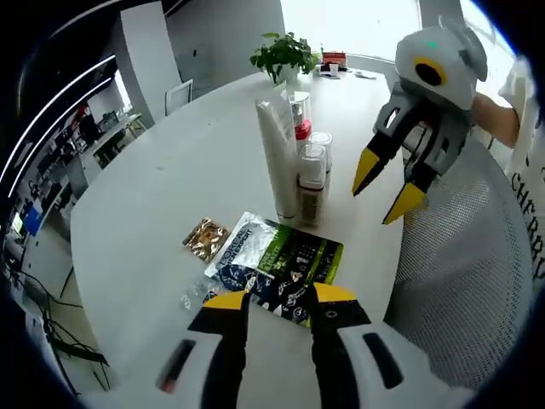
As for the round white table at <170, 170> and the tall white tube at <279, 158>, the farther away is the round white table.
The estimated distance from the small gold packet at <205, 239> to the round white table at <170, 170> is 269 mm.
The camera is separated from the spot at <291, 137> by 168 mm.
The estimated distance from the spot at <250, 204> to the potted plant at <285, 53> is 897 mm.
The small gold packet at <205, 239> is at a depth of 265 mm.
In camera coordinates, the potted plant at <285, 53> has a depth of 702 mm.
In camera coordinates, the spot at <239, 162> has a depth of 384 mm.
